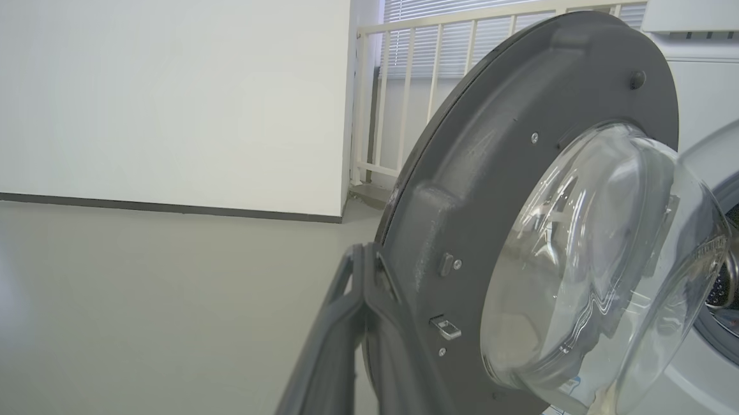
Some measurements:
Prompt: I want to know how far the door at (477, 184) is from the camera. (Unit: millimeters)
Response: It's about 193 millimeters away.

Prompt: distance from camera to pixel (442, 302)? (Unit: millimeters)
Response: Looks like 209 millimeters.

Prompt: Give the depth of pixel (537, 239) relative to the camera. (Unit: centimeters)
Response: I'd estimate 22.7 centimeters.

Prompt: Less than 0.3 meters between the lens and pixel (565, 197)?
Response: Yep

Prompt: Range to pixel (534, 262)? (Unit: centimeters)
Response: 22.9 centimeters or so.

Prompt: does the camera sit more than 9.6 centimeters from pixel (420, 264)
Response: Yep

